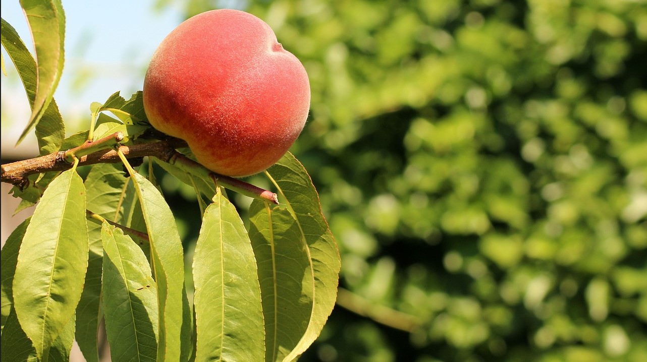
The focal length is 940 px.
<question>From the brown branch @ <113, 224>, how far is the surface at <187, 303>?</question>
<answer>4.8 cm</answer>
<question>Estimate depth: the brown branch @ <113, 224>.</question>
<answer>39.4 cm</answer>
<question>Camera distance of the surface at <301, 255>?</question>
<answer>42.7 cm</answer>
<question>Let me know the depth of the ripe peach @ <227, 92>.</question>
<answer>39.0 cm</answer>
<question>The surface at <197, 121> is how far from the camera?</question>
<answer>39.1 cm</answer>
